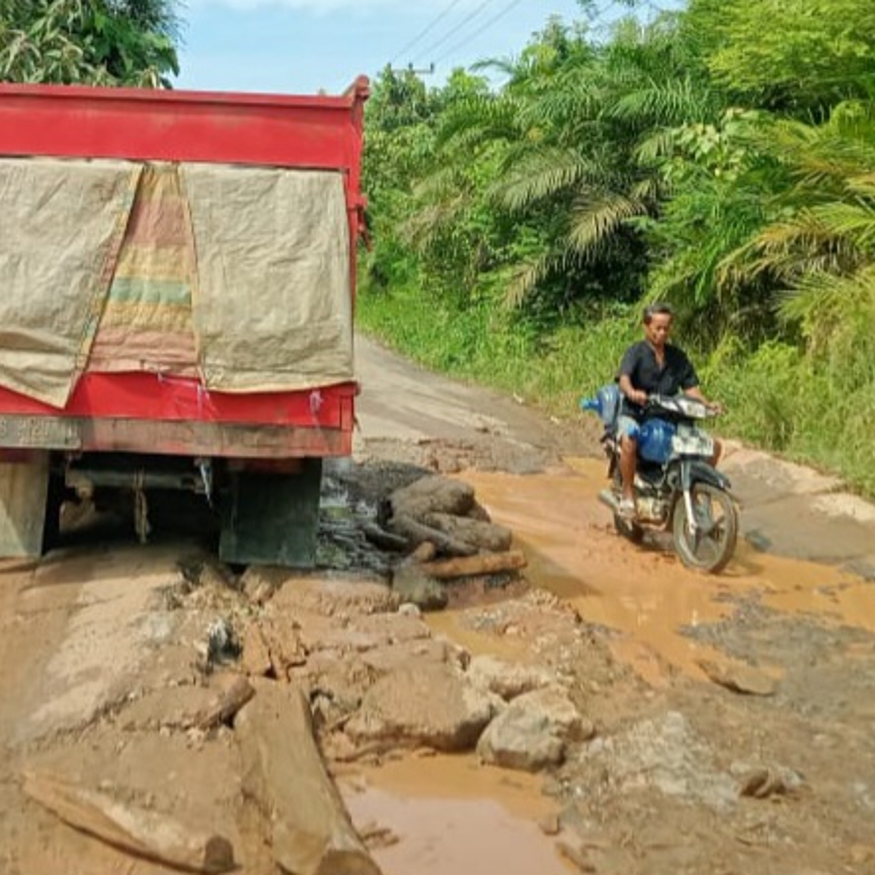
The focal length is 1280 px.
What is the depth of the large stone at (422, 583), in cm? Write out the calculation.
Opposite edges: (391, 589), (445, 589)
True span ≈ 27.7 cm
Span in the image = 445 − 391 = 54 px
Depth = focal length × true span / span in the image = 1280 × 27.7 / 54 = 656.6 cm
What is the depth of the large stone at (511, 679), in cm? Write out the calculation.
Opposite edges: (468, 663), (557, 682)
True span ≈ 37.0 cm
Span in the image = √((557 − 468)² + (682 − 663)²) = 91 px
Depth = focal length × true span / span in the image = 1280 × 37.0 / 91 = 520.4 cm
